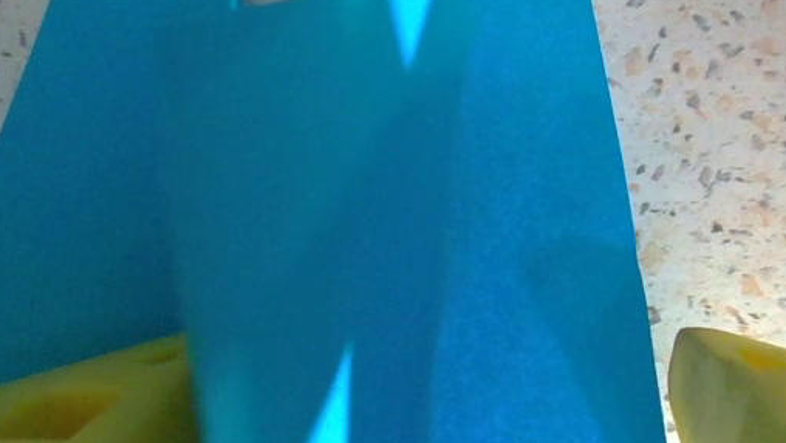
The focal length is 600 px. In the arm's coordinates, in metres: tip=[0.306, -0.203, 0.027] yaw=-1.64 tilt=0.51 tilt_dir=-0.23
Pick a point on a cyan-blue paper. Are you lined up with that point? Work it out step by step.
Cyan-blue paper: at (64, 254)
Spot straight below the gripper: (458, 360)
Error right in the picture ≈ -0.059 m
Error up in the picture ≈ 0.017 m
Picture right, in the arm's axes = (cos(yaw), sin(yaw)) = (cos(-1.64), sin(-1.64)) = (-0.069, -0.998)
Picture up, in the arm's axes = (-sin(yaw), cos(yaw)) = (0.998, -0.069)
Move = error right × picture right + error up × picture up = -0.059 × (-0.069, -0.998) + 0.017 × (0.998, -0.069) = (0.021, 0.058) m
Goal = tip + move = (0.306, -0.203) + (0.021, 0.058) = (0.327, -0.145) m
Distance to move = √(0.021² + 0.058²) = 0.062 m
Lined up (within 0.02 m)? 0.062 ≥ 0.02, so no
